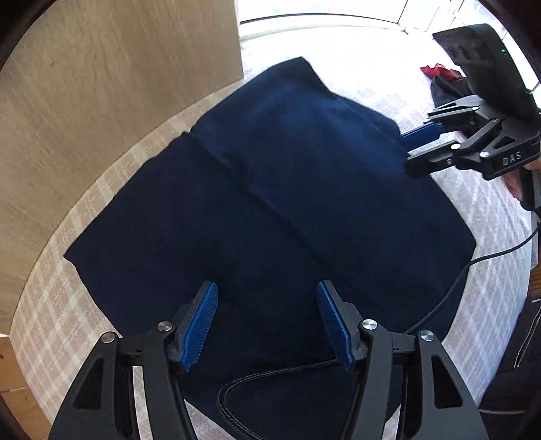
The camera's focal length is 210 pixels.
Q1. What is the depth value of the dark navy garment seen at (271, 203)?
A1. Close to 5.7 in.

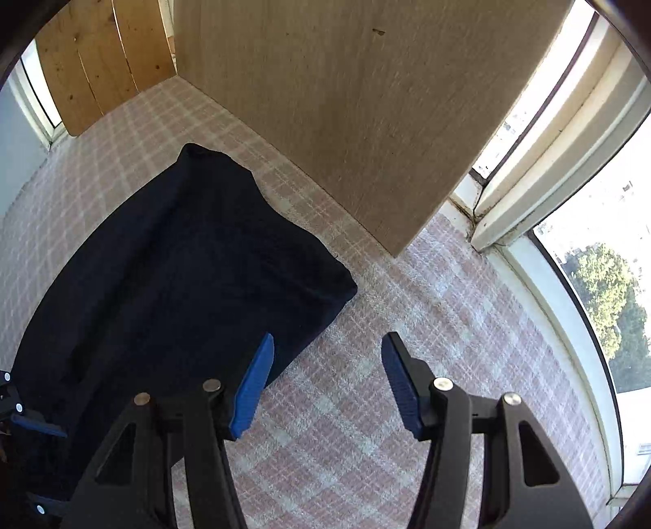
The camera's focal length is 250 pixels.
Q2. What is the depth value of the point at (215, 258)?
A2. Close to 7.8 in.

